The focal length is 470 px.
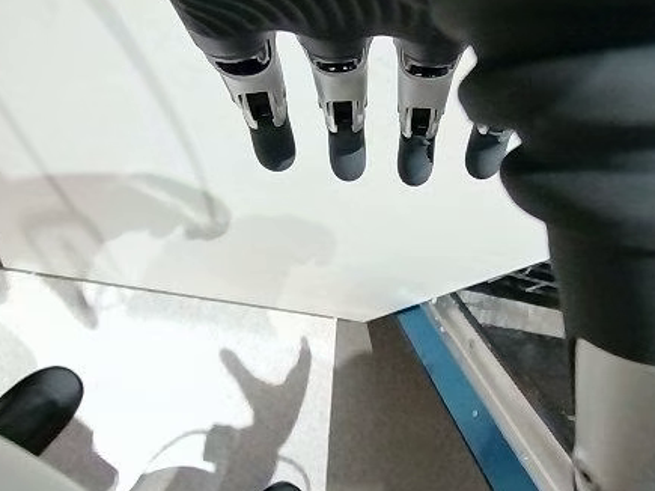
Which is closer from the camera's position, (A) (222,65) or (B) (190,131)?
(A) (222,65)

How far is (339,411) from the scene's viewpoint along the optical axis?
28.77 inches

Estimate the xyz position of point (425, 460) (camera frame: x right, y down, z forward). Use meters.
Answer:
(0.162, 0.357, 0.754)

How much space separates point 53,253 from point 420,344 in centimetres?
46.3

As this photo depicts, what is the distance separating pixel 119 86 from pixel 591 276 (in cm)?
29.0

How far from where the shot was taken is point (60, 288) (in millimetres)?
648

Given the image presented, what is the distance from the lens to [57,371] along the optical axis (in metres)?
0.614

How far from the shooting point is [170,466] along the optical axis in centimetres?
62.9

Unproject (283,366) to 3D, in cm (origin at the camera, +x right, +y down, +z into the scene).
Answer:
(-6.6, 18.6, 71.9)

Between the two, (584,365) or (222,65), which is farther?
(222,65)

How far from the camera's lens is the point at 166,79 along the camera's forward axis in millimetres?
283

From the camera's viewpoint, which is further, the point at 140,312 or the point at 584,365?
the point at 140,312

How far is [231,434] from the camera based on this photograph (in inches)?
26.15

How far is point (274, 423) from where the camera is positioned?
690mm

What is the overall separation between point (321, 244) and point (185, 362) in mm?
303

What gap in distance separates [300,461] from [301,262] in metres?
0.322

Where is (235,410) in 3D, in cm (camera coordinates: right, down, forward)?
(-12.9, 23.6, 67.7)

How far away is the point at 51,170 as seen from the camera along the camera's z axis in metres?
0.381

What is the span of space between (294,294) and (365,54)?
55.7 cm

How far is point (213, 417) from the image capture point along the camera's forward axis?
0.663m

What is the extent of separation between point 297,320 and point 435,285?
24.7 centimetres

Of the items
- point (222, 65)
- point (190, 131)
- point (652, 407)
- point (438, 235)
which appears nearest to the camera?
point (652, 407)

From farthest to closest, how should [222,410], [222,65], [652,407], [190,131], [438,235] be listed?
[222,410]
[438,235]
[190,131]
[222,65]
[652,407]
